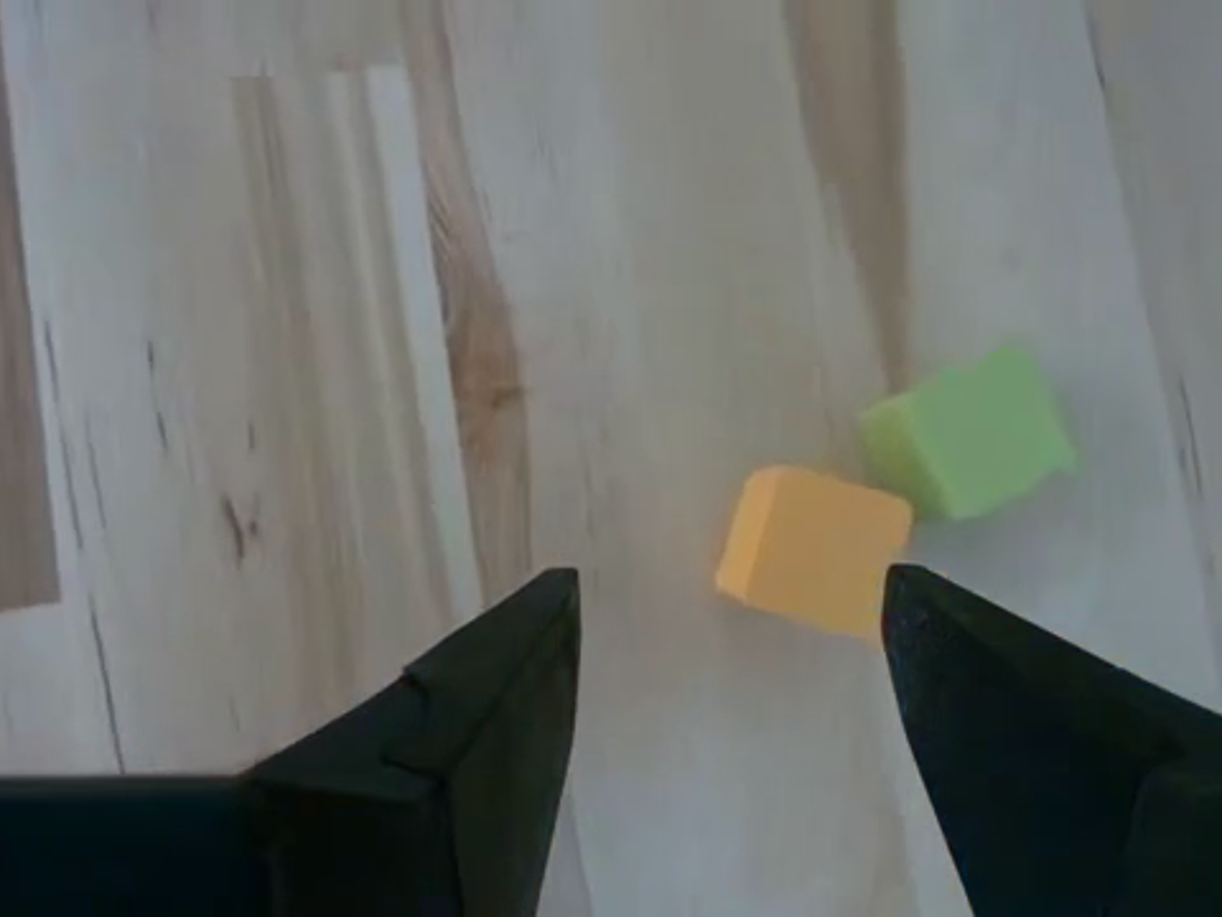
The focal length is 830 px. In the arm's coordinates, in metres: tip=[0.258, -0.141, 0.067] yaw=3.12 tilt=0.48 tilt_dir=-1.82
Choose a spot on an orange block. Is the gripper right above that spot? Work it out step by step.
Orange block: at (810, 551)
Where the gripper would land: (671, 591)
Gap right in the image ≈ 0.025 m
Gap up in the image ≈ 0.010 m
Image right, in the arm's axes = (cos(yaw), sin(yaw)) = (cos(3.12), sin(3.12)) = (-1.000, 0.022)
Image up, in the arm's axes = (-sin(yaw), cos(yaw)) = (-0.022, -1.000)
Move = gap right * image right + gap up * image up = 0.025 * (-1.000, 0.022) + 0.010 * (-0.022, -1.000) = (-0.025, -0.009) m
New position = tip + move = (0.258, -0.141) + (-0.025, -0.009) = (0.233, -0.150) m
Distance to move = sqrt((-0.025)^2 + (-0.009)^2) = 0.027 m
Lined up (within 0.02 m)? 0.027 >= 0.02, so no
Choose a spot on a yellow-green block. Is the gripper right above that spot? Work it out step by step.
Yellow-green block: at (966, 426)
Where the gripper would land: (671, 591)
Gap right in the image ≈ 0.057 m
Gap up in the image ≈ 0.034 m
Image right, in the arm's axes = (cos(yaw), sin(yaw)) = (cos(3.12), sin(3.12)) = (-1.000, 0.022)
Image up, in the arm's axes = (-sin(yaw), cos(yaw)) = (-0.022, -1.000)
Move = gap right * image right + gap up * image up = 0.057 * (-1.000, 0.022) + 0.034 * (-0.022, -1.000) = (-0.058, -0.033) m
New position = tip + move = (0.258, -0.141) + (-0.058, -0.033) = (0.200, -0.174) m
Distance to move = sqrt((-0.058)^2 + (-0.033)^2) = 0.067 m
Lined up (within 0.02 m)? 0.067 >= 0.02, so no
